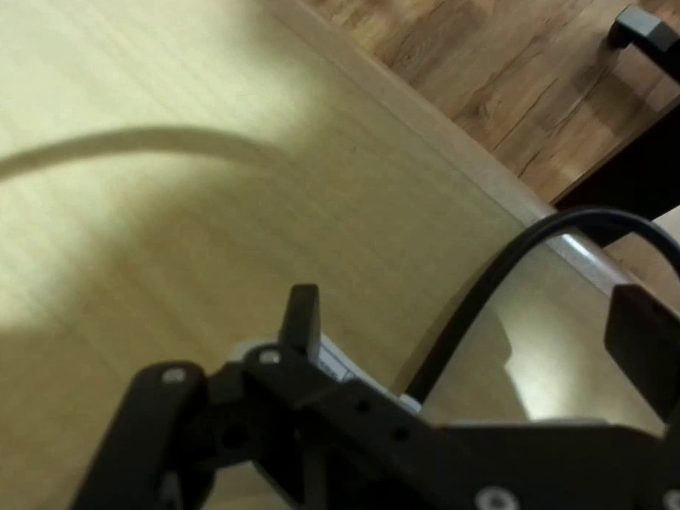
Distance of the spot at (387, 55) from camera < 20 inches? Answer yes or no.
no

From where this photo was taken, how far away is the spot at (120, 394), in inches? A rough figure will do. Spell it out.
seven inches

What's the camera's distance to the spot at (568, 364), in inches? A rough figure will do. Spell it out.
eight inches

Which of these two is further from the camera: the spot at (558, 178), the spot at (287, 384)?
the spot at (558, 178)

